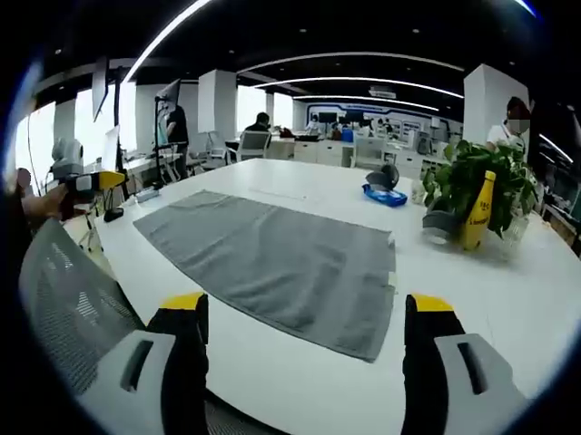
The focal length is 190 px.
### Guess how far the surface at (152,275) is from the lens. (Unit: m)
0.271 m

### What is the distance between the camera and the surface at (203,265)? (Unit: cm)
31.7 cm

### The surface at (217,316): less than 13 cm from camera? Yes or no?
No

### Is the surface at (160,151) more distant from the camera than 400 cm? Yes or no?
No

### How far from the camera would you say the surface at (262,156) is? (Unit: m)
2.749 m

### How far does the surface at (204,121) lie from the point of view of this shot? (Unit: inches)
151.8 in

